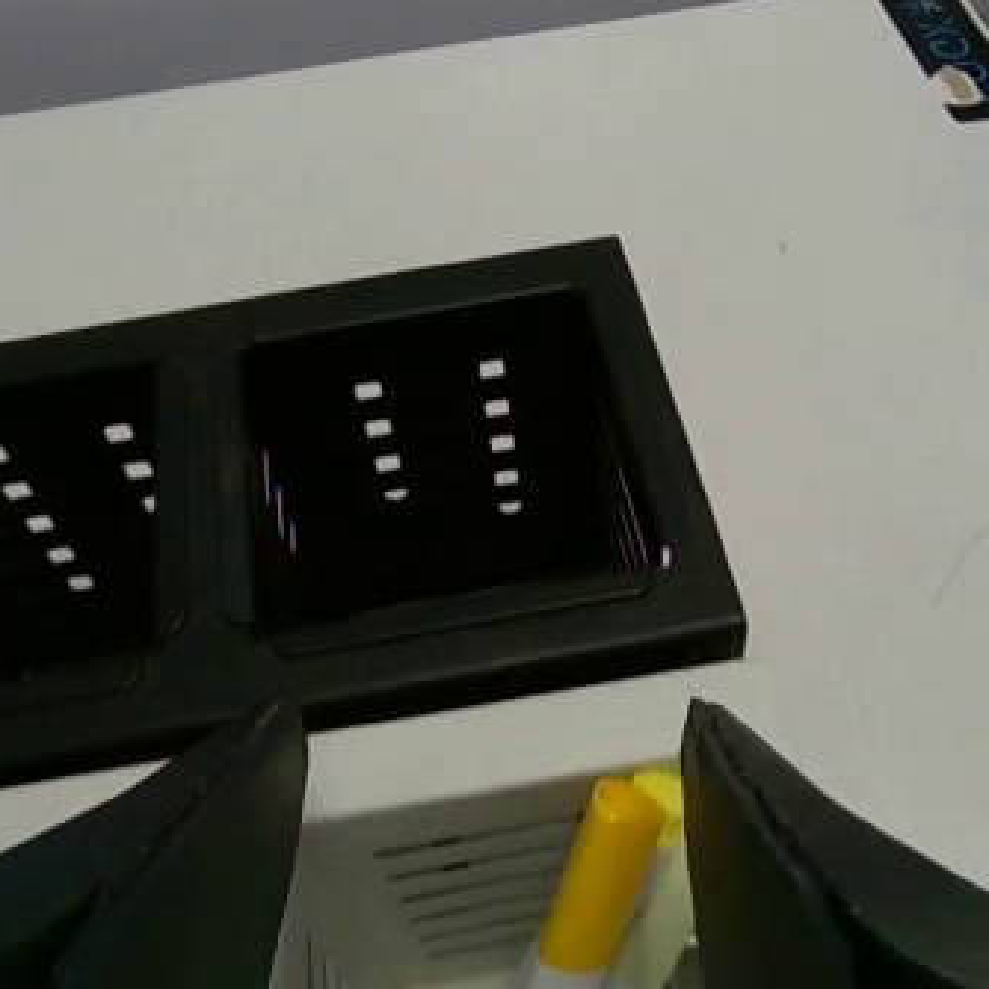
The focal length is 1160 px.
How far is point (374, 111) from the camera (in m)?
0.51
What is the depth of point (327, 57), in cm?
57.6
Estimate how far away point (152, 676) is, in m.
0.20
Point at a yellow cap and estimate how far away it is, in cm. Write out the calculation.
Location: (614, 851)
Endpoints: (566, 971), (638, 789)
Apparent span = √((638 - 566)² + (971 - 789)²) = 196 px
Real span ≈ 3.2 cm
Depth = focal length × real span / apparent span = 1160 × 3.2 / 196 = 18.9 cm
